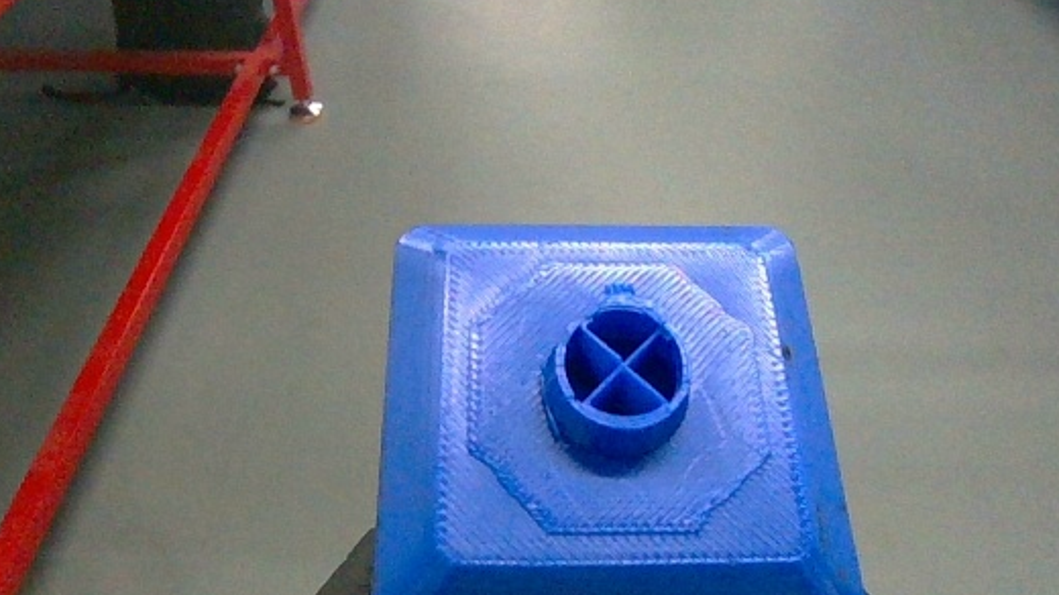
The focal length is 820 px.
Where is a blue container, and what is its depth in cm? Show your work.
Location: (611, 500)
Edge pixels: (383, 459), (835, 459)
Size in the image = 835 - 383 = 452 px
Actual size ≈ 4.2 cm
Depth = focal length * actual size / size in the image = 820 * 4.2 / 452 = 7.6 cm
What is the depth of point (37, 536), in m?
1.061
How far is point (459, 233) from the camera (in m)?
0.085
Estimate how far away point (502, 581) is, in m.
0.070
